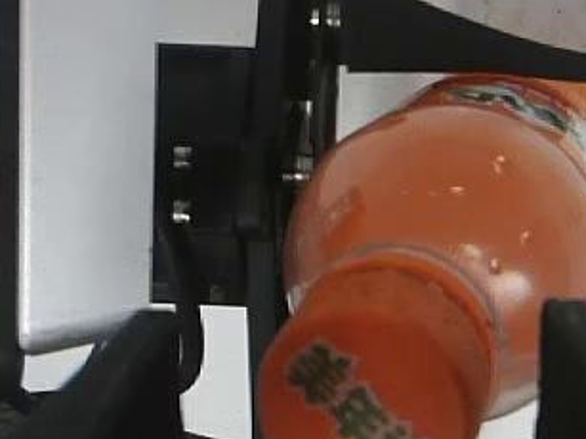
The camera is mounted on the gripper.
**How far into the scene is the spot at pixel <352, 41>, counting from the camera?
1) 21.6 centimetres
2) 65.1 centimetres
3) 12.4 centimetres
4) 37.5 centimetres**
1) 21.6 centimetres

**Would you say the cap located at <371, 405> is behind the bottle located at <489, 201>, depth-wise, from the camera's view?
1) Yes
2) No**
2) No

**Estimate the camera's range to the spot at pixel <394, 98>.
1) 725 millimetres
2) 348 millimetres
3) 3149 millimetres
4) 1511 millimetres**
2) 348 millimetres

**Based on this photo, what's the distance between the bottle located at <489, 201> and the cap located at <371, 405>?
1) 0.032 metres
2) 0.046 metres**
2) 0.046 metres

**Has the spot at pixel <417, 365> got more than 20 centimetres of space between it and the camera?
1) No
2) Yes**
1) No

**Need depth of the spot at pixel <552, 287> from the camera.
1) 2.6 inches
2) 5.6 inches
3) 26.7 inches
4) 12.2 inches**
2) 5.6 inches

